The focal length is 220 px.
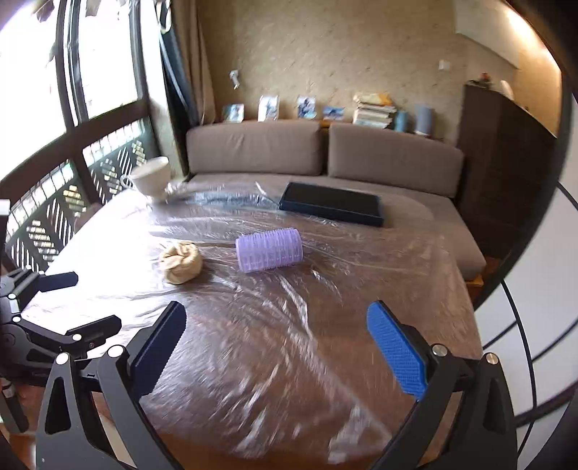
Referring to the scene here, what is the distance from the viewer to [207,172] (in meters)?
1.510

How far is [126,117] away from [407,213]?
1.565m

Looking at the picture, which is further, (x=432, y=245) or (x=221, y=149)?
(x=221, y=149)

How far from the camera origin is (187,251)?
0.827ft

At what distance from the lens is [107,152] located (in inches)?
40.64

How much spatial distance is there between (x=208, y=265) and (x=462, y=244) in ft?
3.995

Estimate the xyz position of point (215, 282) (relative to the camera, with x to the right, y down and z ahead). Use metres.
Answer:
(-0.071, 0.044, 0.242)

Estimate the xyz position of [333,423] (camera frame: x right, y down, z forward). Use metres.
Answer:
(0.043, 0.140, 0.128)

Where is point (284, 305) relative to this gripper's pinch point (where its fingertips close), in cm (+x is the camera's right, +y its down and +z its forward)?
(0.5, 2.5, 8.8)

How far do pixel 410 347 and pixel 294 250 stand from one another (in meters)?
0.183

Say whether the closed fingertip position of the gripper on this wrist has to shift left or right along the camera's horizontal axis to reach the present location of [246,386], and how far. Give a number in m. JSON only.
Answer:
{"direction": "left", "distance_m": 0.027}

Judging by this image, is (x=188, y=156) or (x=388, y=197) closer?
(x=388, y=197)

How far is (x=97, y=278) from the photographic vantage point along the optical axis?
24.9 cm

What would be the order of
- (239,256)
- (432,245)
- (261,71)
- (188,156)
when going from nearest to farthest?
(239,256)
(432,245)
(261,71)
(188,156)

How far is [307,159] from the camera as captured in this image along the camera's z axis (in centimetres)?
129.9

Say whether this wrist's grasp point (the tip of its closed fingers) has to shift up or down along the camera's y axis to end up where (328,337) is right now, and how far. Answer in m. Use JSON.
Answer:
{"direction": "down", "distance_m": 0.049}

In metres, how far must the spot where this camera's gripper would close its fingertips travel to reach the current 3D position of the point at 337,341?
0.092

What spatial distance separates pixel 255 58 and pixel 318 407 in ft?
5.809

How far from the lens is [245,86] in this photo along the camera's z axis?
1.317 metres

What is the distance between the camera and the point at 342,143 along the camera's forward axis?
46.76 inches

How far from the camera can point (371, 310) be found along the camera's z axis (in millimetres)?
105

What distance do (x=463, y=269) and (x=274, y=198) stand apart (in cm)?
109.0

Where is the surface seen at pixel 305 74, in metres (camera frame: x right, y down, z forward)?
(0.186, -1.160, 1.198)

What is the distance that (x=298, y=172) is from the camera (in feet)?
4.459

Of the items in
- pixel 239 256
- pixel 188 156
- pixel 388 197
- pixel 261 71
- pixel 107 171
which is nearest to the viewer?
pixel 239 256

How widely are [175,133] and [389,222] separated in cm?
153.4
